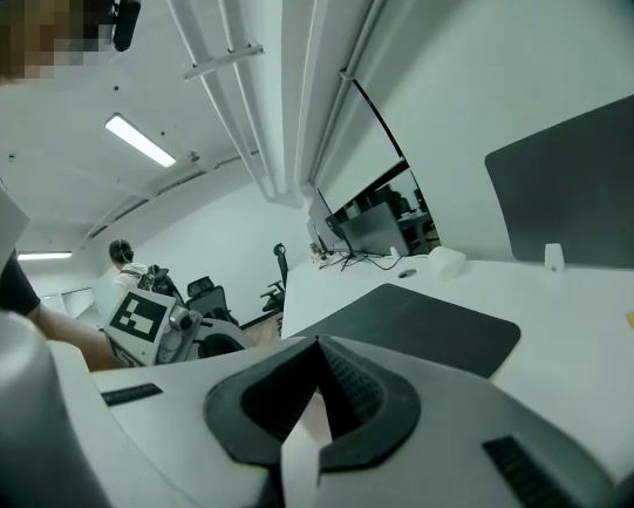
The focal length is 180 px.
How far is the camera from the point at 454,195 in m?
0.61

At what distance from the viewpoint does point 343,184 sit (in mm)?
1603

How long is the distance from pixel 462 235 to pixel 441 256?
1.160 feet

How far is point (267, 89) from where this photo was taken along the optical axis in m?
1.11

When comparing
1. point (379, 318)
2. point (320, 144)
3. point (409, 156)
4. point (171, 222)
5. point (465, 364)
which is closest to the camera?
point (465, 364)

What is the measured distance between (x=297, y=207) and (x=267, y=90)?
224.5 cm

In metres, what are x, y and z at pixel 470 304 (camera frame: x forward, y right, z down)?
(0.281, 0.307, 0.103)

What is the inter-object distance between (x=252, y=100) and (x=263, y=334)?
295.6cm

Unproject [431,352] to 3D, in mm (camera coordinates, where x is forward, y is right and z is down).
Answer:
(242, 190, 166)

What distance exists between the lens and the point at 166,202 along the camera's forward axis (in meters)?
3.02

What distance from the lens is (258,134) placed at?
4.349 feet

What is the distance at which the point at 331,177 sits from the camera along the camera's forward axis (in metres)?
1.81

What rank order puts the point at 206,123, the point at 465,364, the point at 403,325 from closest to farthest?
1. the point at 465,364
2. the point at 403,325
3. the point at 206,123

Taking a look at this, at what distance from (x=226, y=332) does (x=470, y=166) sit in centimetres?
84.9

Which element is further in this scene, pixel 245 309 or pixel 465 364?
pixel 245 309

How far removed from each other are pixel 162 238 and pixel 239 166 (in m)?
2.22

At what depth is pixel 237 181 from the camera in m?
3.23

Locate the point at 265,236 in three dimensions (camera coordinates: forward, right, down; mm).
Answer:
(3230, -970, -329)

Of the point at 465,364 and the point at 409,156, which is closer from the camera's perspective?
the point at 465,364

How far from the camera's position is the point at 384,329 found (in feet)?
1.20

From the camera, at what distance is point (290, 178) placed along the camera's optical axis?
2639 mm

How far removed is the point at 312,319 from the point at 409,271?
1.266 ft

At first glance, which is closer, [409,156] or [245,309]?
[409,156]
